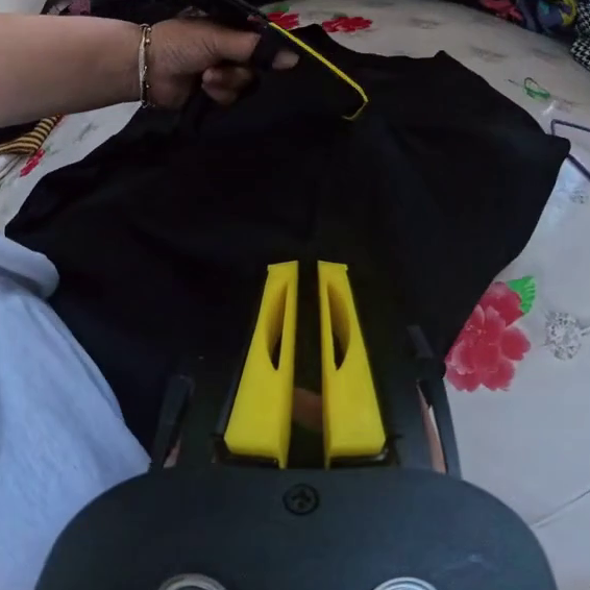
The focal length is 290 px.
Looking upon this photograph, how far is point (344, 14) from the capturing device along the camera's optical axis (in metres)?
0.36

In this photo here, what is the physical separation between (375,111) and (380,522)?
29.7 cm

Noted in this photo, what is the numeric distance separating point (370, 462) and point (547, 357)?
18.5cm

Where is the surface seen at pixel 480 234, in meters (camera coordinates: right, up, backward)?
(0.135, 0.042, -0.185)

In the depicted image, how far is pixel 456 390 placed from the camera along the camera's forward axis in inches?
6.58

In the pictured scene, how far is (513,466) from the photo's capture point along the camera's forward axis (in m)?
0.14

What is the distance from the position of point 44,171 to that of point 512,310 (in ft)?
2.36

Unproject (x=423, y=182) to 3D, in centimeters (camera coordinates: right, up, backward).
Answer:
(10.1, 8.6, -20.4)

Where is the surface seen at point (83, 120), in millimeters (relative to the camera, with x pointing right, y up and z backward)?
(-434, 348, -435)

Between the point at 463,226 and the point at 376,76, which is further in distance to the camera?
the point at 376,76

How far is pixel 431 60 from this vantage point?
0.828 ft

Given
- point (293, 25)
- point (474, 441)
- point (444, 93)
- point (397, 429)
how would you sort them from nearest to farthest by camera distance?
point (397, 429)
point (474, 441)
point (444, 93)
point (293, 25)

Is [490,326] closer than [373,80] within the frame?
Yes

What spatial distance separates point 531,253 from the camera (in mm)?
181

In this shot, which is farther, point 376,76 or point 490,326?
point 376,76

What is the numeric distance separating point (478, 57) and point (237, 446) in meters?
0.48

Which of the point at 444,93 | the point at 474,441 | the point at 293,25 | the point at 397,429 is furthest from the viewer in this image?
the point at 293,25

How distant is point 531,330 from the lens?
0.17 metres

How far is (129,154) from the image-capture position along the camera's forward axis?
295mm

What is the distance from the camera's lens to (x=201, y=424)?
65 millimetres

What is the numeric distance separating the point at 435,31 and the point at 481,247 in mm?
390

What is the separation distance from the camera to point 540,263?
17.7 centimetres

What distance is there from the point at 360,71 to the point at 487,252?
0.26 metres
